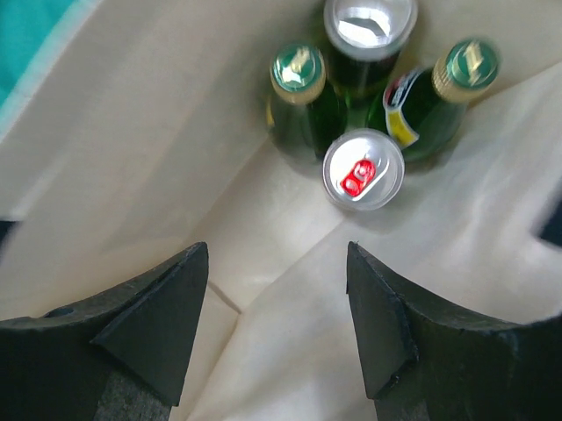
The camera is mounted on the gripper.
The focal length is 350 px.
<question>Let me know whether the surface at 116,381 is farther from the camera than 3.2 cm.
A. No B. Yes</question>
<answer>B.</answer>
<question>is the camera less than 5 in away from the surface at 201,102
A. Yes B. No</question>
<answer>B.</answer>
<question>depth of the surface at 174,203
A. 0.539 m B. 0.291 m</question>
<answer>B.</answer>
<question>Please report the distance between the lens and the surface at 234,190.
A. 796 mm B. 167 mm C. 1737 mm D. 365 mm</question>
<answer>D.</answer>
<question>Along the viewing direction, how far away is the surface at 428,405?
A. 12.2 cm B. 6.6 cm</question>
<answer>B.</answer>
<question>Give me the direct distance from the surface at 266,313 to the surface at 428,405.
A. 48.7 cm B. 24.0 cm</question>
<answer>B.</answer>
